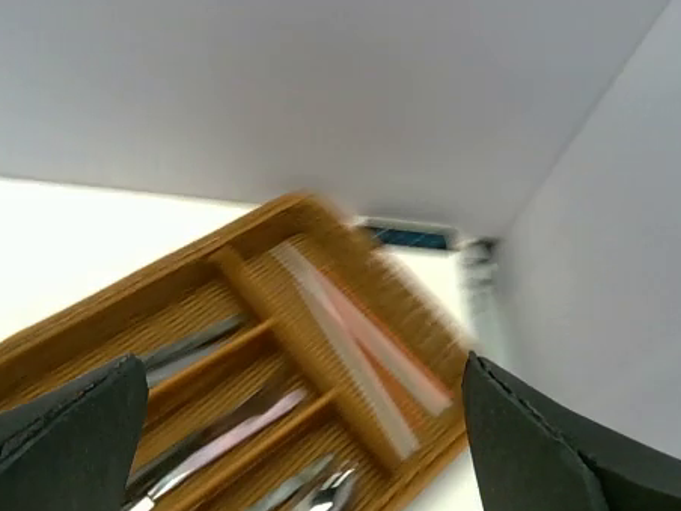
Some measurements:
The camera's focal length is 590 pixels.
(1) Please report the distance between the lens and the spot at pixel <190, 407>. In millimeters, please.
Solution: I'd estimate 509 millimeters.
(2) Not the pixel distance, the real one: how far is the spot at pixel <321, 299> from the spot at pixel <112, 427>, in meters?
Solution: Looks like 0.48 meters.
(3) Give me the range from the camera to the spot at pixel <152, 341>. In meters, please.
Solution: I'd estimate 0.54 meters.
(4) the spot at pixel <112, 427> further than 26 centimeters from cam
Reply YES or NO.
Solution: NO
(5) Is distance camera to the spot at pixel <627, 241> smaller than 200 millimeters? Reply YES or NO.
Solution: NO
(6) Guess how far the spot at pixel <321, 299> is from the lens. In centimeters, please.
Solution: Approximately 60 centimeters.
